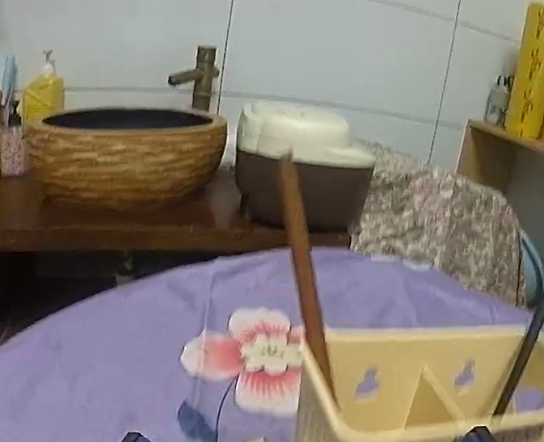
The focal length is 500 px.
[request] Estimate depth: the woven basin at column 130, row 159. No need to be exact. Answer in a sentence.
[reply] In camera coordinates, the woven basin at column 130, row 159 has a depth of 0.76 m.
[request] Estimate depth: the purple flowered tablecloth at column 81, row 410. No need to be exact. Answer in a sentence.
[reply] In camera coordinates, the purple flowered tablecloth at column 81, row 410 has a depth of 0.36 m.
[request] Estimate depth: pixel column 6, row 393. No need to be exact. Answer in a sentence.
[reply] In camera coordinates, pixel column 6, row 393 has a depth of 0.36 m.
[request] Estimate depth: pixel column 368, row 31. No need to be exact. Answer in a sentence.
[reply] In camera coordinates, pixel column 368, row 31 has a depth of 1.20 m.
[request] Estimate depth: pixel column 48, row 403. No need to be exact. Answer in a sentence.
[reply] In camera coordinates, pixel column 48, row 403 has a depth of 0.36 m.
